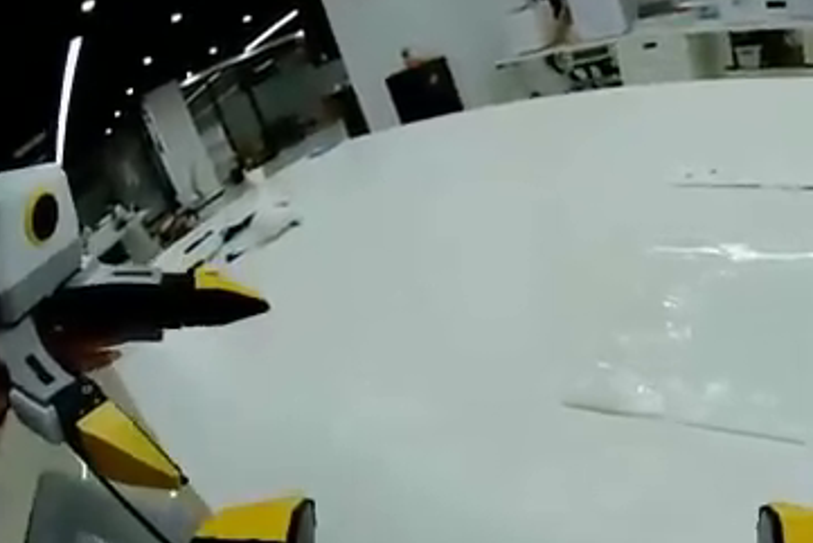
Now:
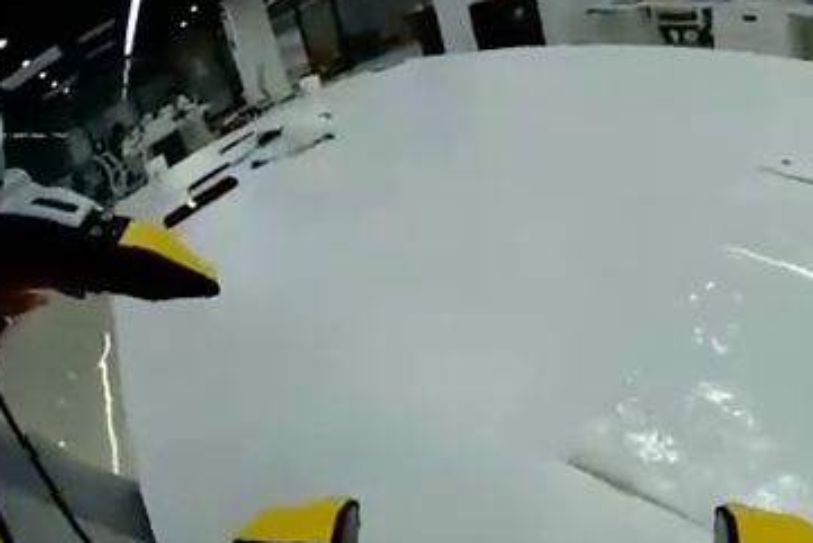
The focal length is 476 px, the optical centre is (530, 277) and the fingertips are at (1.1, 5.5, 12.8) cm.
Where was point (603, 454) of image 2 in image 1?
[599, 398]
